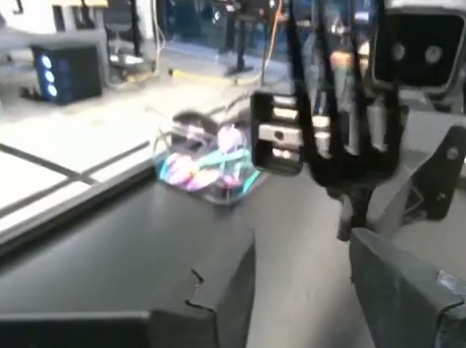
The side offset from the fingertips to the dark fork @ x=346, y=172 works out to 1.9 cm right.
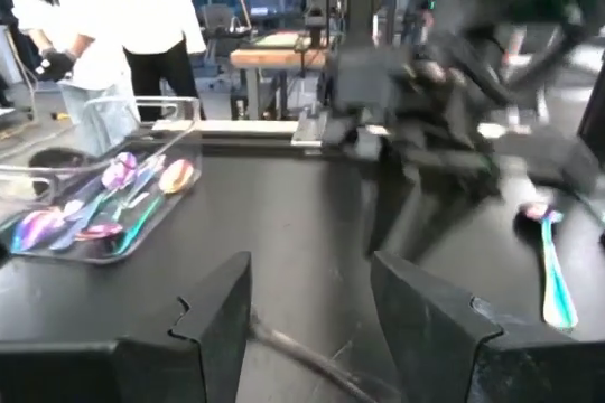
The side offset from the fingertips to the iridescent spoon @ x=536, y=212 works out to 27.3 cm right.
